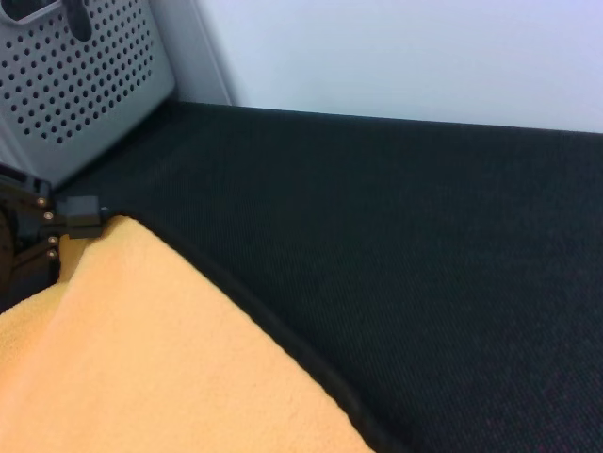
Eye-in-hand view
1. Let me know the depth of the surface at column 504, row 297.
28.1 cm
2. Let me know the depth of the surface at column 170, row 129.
54.1 cm
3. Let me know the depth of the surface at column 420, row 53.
43.9 cm
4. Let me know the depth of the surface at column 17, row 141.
44.3 cm
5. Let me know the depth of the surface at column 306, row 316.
30.1 cm
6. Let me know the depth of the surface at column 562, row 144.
36.5 cm
